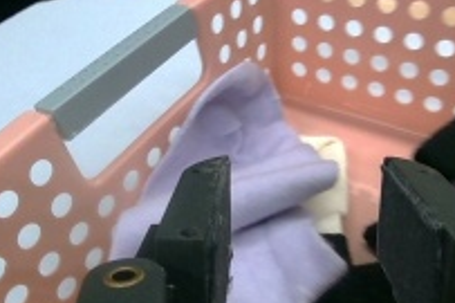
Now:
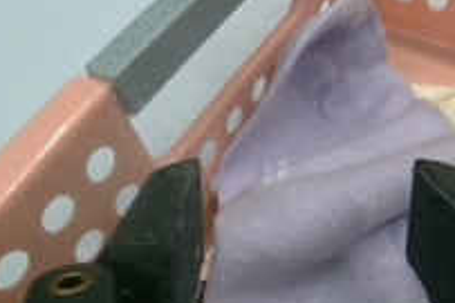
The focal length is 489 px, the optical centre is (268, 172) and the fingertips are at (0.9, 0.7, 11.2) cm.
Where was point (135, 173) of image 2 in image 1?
[69, 185]
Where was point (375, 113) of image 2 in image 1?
[269, 155]
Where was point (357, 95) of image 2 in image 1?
[258, 144]
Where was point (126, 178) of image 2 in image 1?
[61, 187]
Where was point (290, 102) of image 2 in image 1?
[201, 146]
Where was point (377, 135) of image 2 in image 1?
[261, 163]
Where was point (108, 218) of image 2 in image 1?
[46, 215]
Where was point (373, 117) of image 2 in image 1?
[267, 159]
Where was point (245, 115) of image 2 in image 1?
[162, 153]
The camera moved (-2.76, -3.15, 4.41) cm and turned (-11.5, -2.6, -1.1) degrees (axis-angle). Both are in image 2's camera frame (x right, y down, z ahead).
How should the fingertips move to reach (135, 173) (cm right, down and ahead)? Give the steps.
Same point in image 1: (69, 185)
Lens distortion: small
Corrected for the turn = (69, 185) rotated by (11.5, 2.6, 1.1) degrees = (92, 83)
Shift in y = 83 − 173 = -90 px
Pixels from centre = 83 − 172 = -89 px
Depth = (focal length × move down − pixels from centre × move ahead) / shift = (489 × (-3.15) − (-89) × 4.41) / (-90) = (-1540.35 − (-392.49)) / (-90) = -1147.86 / (-90) = 12.8 cm
Right of the camera = (x − centre x) × depth / focal length = (135 − 268) × 12.8 / 489 = -3.5 cm
Down from the camera = (y − centre y) × depth / focal length = (173 − 172) × 12.8 / 489 = 0.0 cm
From the fingertips = (right, down, depth) − fingertips = (-3.5, 0.0, 12.8) − (0.9, 0.7, 11.2) = (-4.4, -0.7, 1.6) cm
Would closing now pinch that exact spot? no
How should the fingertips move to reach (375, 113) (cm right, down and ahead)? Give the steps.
Same point in image 1: (269, 155)
Lens distortion: small
Corrected for the turn = (269, 155) rotated by (11.5, 2.6, 1.1) degrees = (293, 55)
Shift in x = 293 − 375 = -82 px
Pixels from centre = 293 − 268 = 25 px
Depth = (focal length × move right − pixels from centre × move ahead) / shift = (489 × (-2.76) − 25 × 4.41) / (-82) = (-1349.64 − 110.25) / (-82) = -1459.89 / (-82) = 17.8 cm
Right of the camera = (x − centre x) × depth / focal length = (375 − 268) × 17.8 / 489 = 3.9 cm
Down from the camera = (y − centre y) × depth / focal length = (113 − 172) × 17.8 / 489 = -2.1 cm
From the fingertips = (right, down, depth) − fingertips = (3.9, -2.1, 17.8) − (0.9, 0.7, 11.2) = (3.0, -2.8, 6.6) cm
Would closing now pinch that exact spot? no
